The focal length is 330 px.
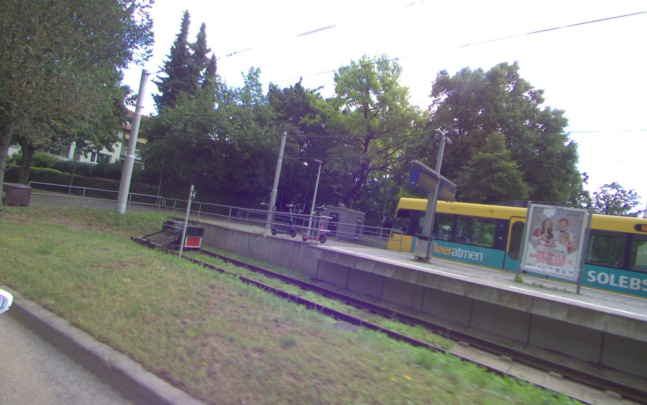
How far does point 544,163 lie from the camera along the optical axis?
76.7 ft

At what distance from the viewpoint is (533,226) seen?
9551 mm

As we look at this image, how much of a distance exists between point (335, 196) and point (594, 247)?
24.7m

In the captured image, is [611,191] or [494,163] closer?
[494,163]

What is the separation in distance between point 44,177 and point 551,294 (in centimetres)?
3217

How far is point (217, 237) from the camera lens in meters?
14.5

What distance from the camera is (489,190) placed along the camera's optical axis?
19.2 metres

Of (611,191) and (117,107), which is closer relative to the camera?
(117,107)

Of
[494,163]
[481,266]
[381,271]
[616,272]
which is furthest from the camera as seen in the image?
[494,163]

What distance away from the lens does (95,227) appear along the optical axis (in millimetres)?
13921

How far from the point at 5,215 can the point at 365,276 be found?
10.5 m

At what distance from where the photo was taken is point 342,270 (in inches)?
407

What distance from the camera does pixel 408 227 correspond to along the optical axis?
51.5 feet

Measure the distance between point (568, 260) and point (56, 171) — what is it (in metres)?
31.7

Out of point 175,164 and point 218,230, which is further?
point 175,164

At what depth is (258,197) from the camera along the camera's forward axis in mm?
31130

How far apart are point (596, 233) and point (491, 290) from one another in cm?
958

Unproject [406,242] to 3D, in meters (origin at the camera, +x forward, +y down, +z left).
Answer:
(15.51, 1.37, -3.82)

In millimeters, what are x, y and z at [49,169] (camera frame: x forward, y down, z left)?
(26743, -3233, 22163)

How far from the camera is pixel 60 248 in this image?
608cm

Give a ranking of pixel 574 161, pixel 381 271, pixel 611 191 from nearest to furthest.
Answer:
1. pixel 381 271
2. pixel 574 161
3. pixel 611 191

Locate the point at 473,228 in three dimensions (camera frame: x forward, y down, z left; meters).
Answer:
(16.21, 0.79, -7.24)

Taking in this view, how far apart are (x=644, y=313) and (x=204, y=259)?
446 inches
